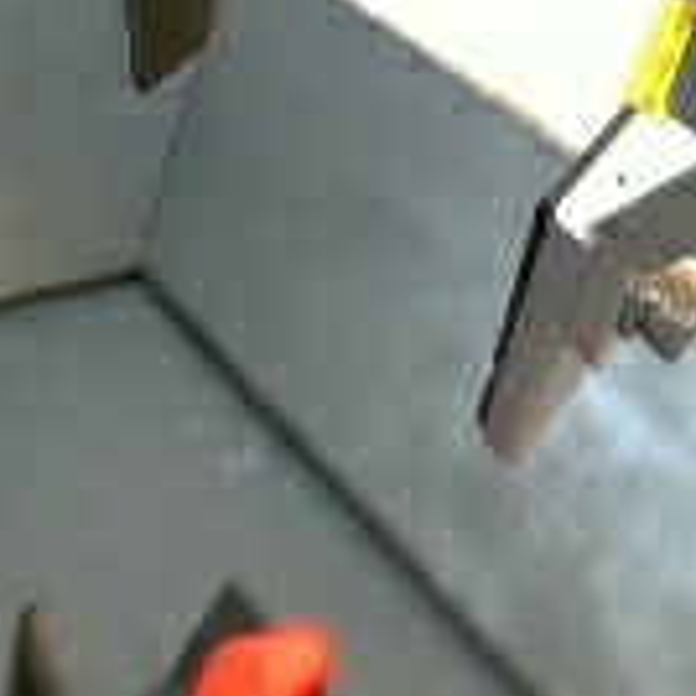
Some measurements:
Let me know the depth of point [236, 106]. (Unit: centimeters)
The camera is 54 cm from point [236, 106].
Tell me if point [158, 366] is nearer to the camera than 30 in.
yes
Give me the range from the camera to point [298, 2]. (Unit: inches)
22 in, roughly.
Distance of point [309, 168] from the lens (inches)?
About 20 in.
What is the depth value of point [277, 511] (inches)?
About 17 in from the camera.
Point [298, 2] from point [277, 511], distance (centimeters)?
It comes to 28 cm.
